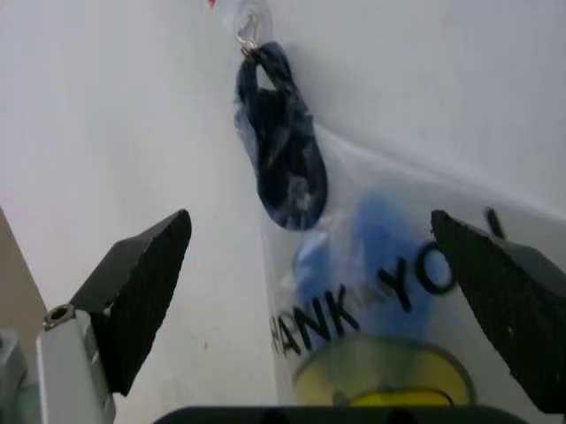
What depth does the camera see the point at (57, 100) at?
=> 44.0cm
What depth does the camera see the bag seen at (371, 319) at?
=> 22.4cm
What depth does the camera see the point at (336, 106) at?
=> 22.5cm
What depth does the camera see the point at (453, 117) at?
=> 18.8cm
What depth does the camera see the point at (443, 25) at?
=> 18.0cm
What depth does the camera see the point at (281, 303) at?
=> 26.8cm
